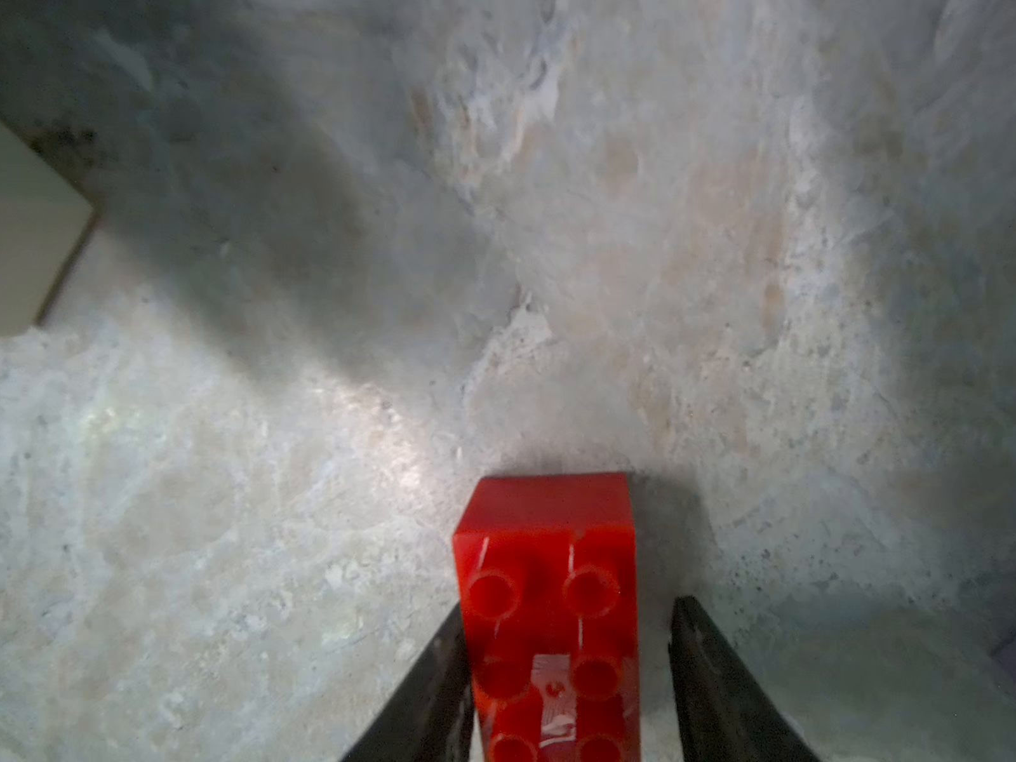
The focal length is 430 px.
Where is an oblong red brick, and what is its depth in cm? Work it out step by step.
Location: (547, 529)
Edge pixels: (463, 621), (637, 617)
Apparent size = √((637 - 463)² + (621 - 617)²) = 174 px
Physical size ≈ 3.1 cm
Distance from the camera = focal length · physical size / apparent size = 430 · 3.1 / 174 = 7.7 cm
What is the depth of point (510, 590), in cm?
7.4
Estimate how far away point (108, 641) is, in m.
0.107
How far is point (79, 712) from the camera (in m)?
0.113
